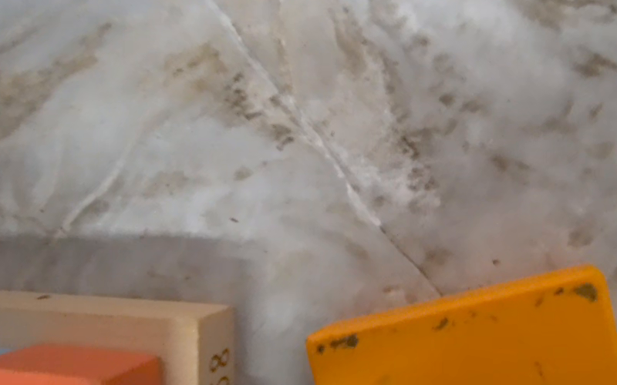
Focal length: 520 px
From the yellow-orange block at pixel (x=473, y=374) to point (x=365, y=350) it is 0.021 metres.
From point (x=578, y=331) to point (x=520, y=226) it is 0.024 metres.
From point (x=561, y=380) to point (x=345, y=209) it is 0.055 metres.
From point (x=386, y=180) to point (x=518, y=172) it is 0.028 metres.
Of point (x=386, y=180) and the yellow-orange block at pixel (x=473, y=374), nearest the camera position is the yellow-orange block at pixel (x=473, y=374).
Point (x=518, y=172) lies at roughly 0.100 metres from the camera.
